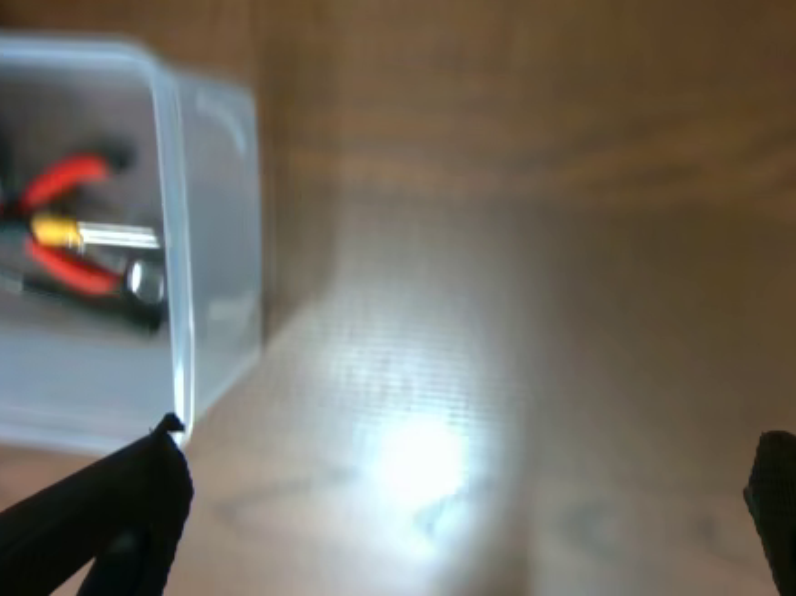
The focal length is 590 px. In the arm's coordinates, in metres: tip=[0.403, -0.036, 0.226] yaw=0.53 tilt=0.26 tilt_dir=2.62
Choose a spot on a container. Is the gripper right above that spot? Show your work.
Container: pixel (9, 371)
Going straight down, the gripper lands at: (524, 245)
Offset right in the picture ≈ -0.348 m
Offset up in the picture ≈ -0.097 m
Picture right, in the arm's axes = (cos(yaw), sin(yaw)) = (cos(0.53), sin(0.53)) = (0.863, 0.506)
Picture up, in the arm's axes = (-sin(yaw), cos(yaw)) = (-0.506, 0.863)
Move = offset right × picture right + offset up × picture up = -0.348 × (0.863, 0.506) + (-0.097) × (-0.506, 0.863) = (-0.251, -0.260) m
Goal = tip + move = (0.403, -0.036) + (-0.251, -0.260) = (0.152, -0.296) m
Distance to move = √((-0.251)² + (-0.260)²) = 0.361 m
Lined up (within 0.02 m)? 0.361 ≥ 0.02, so no
